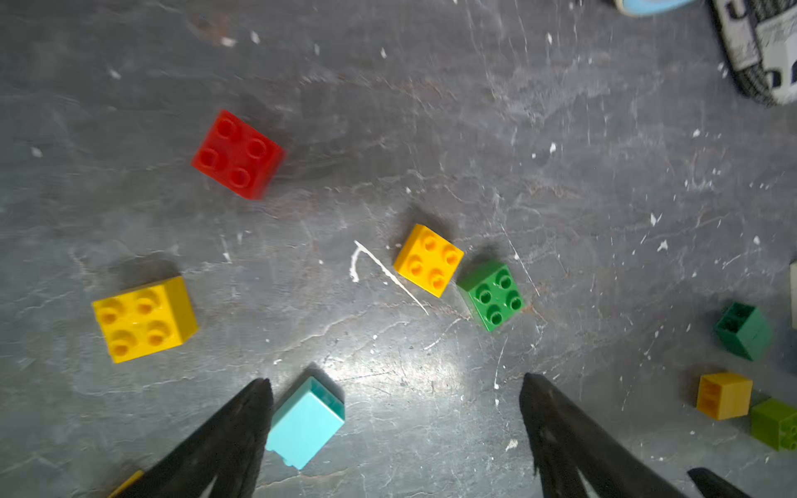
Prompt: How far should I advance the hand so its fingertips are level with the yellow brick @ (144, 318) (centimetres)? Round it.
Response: 5 cm.

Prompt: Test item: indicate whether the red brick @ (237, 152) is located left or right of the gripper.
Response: Left.

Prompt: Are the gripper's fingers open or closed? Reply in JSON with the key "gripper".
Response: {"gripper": "open"}

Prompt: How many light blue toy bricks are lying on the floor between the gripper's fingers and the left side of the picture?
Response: There is one light blue brick.

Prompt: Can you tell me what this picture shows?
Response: Colourful toy building bricks are scattered over a scuffed dark grey surface, with two black gripper fingers reaching in from the bottom edge.

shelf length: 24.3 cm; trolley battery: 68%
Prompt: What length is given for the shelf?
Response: The shelf's length is given as 24.3 cm.

